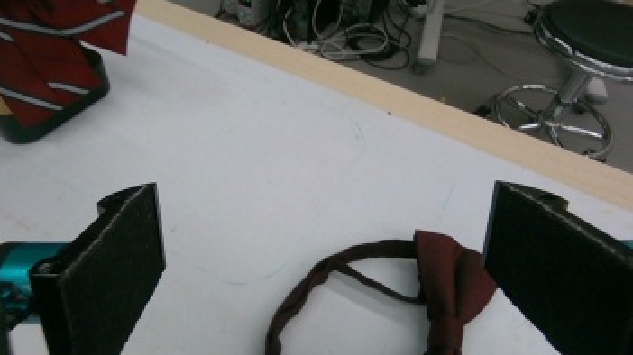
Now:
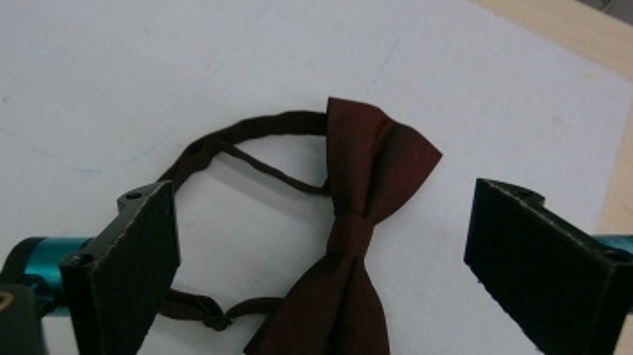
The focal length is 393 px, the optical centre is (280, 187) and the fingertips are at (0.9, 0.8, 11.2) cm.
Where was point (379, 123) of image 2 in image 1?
[454, 248]
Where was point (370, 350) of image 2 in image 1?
out of view
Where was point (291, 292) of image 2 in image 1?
out of view
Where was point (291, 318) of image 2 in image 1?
out of view
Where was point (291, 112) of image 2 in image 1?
[387, 240]
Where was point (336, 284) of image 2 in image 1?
out of view
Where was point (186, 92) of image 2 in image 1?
[303, 226]
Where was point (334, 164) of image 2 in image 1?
[427, 278]
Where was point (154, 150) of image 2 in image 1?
[283, 268]
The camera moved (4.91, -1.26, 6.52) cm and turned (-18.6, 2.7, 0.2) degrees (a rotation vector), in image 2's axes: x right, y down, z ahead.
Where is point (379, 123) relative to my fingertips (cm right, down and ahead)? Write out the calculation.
In image 1: (454, 248)
Lens distortion: small
Without the rotation = (454, 248) rotated by (18.6, -2.7, -0.2) degrees = (433, 119)
Shift in x = 433 - 379 = 54 px
Pixels from centre = 433 - 280 = 153 px
Depth = (focal length · move right - pixels from centre · move ahead) / shift = (393 · 4.91 - 153 · 6.52) / 54 = (1929.63 - 997.56) / 54 = 932.07 / 54 = 17.3 cm
Right of the camera = (x - centre x) · depth / focal length = (379 - 280) · 17.3 / 393 = 4.4 cm
Down from the camera = (y - centre y) · depth / focal length = (123 - 187) · 17.3 / 393 = -2.8 cm
From the fingertips = (right, down, depth) - fingertips = (4.4, -2.8, 17.3) - (0.9, 0.8, 11.2) = (3.5, -3.6, 6.1) cm
If I closed now, would that point be between the fingertips? no
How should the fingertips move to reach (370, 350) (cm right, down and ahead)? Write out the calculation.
In image 1: out of view, so can't triangulate
Estimated depth ≈ 14.2 cm
Right of the camera = (x - centre x) · depth / focal length = (370 - 280) · 14.2 / 393 = 3.3 cm
Down from the camera = (y - centre y) · depth / focal length = (350 - 187) · 14.2 / 393 = 5.9 cm
From the fingertips = (right, down, depth) - fingertips = (3.3, 5.9, 14.2) - (0.9, 0.8, 11.2) = (2.4, 5.1, 3.0) cm
If I closed now, would that point be between the fingertips? no
